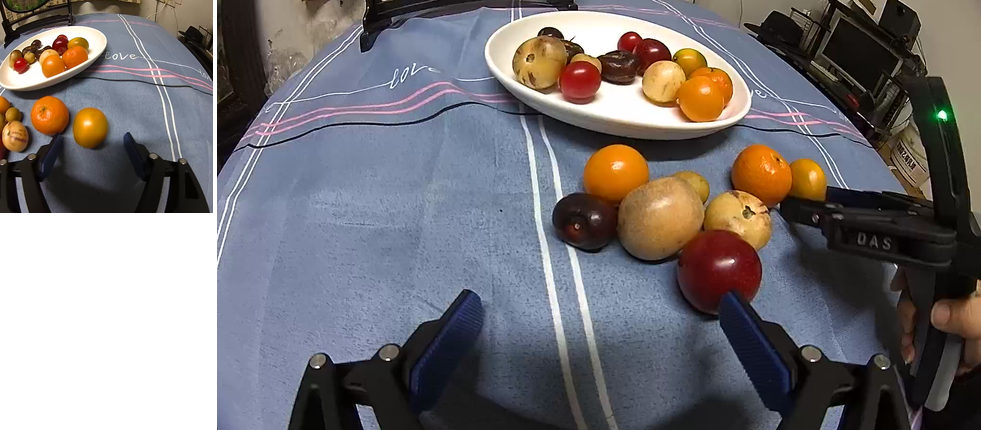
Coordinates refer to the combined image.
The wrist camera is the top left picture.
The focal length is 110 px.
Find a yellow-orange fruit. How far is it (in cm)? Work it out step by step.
Position in the image: (90, 127)
Edges: (88, 148), (92, 107)
Apparent size = √((92 − 88)² + (148 − 107)²) = 41 px
Physical size ≈ 3.9 cm
Distance = focal length × physical size / apparent size = 110 × 3.9 / 41 = 10.5 cm
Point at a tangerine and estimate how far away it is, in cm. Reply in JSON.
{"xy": [50, 114], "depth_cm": 10.5}
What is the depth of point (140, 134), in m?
0.119
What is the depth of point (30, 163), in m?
0.062
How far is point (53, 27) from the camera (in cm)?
38.7
